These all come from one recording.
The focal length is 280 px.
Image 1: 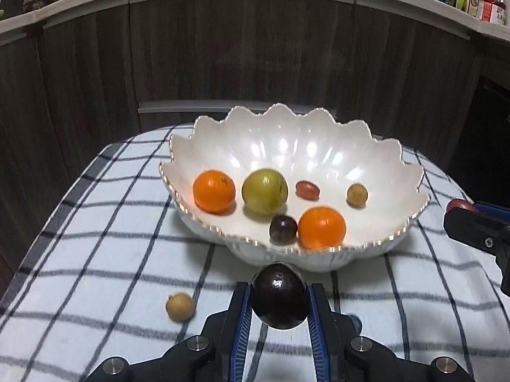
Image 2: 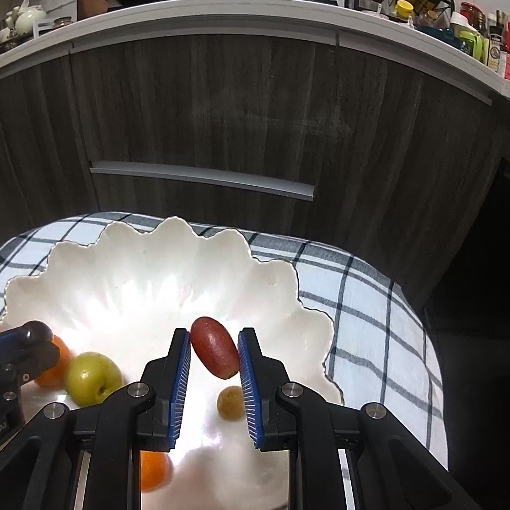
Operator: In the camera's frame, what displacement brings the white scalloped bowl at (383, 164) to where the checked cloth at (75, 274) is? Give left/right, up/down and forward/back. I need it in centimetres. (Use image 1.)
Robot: Left by 33.3 centimetres; down by 12.5 centimetres; back by 12.1 centimetres.
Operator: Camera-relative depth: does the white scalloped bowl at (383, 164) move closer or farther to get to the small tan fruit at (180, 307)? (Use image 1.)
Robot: Closer.
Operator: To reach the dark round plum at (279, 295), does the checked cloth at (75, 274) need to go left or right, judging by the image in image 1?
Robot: Right.
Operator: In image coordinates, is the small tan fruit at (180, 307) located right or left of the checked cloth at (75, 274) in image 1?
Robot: Right.
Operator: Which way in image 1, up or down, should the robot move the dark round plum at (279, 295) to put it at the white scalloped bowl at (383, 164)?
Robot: Up.
